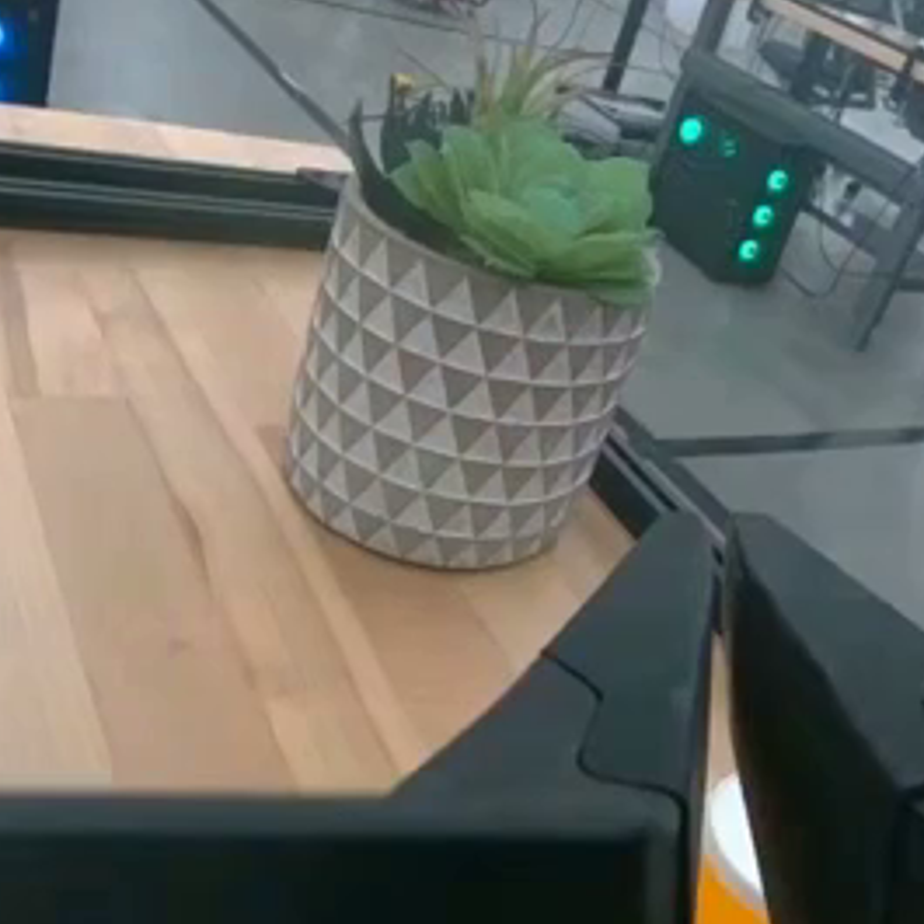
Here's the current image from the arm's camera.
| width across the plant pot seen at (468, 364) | 12.0 centimetres. |
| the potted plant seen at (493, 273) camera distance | 39.9 centimetres. |
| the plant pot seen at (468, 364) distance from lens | 41.0 centimetres. |
